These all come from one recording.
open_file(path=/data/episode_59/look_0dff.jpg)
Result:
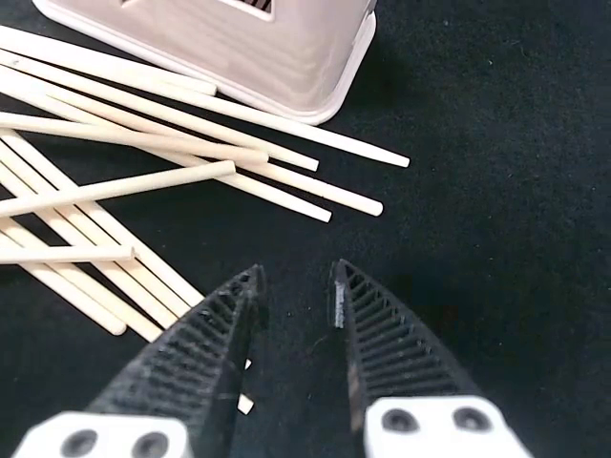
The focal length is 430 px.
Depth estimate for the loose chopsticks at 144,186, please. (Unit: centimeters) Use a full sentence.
In this image, the depth of the loose chopsticks at 144,186 is roughly 17.3 cm.
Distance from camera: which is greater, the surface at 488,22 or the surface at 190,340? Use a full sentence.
Between the surface at 488,22 and the surface at 190,340, the more distant from the lens is the surface at 488,22.
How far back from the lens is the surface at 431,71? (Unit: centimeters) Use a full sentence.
In this image, the depth of the surface at 431,71 is roughly 19.6 cm.
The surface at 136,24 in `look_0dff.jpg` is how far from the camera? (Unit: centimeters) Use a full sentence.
The image puts the surface at 136,24 in `look_0dff.jpg` at a depth of 16.9 cm.
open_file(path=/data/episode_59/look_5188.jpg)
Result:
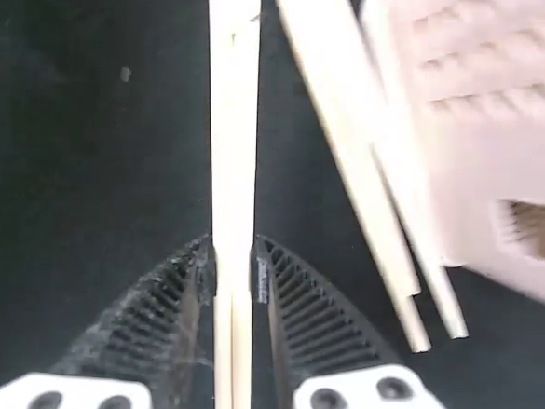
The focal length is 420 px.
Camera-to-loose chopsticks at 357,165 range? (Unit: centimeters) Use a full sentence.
The depth of the loose chopsticks at 357,165 is 20.2 cm.
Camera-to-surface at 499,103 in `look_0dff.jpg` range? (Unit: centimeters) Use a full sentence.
The surface at 499,103 in `look_0dff.jpg` appears at a camera distance of 19.5 cm.
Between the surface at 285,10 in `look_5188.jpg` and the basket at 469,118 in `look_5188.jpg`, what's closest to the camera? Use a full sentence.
Of the basket at 469,118 in `look_5188.jpg` and the surface at 285,10 in `look_5188.jpg`, the one nearer the lens is the basket at 469,118 in `look_5188.jpg`.
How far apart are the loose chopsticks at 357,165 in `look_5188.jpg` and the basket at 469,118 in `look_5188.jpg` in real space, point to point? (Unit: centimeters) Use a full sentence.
A string stretched from the loose chopsticks at 357,165 in `look_5188.jpg` to the basket at 469,118 in `look_5188.jpg` would measure 5.9 cm.
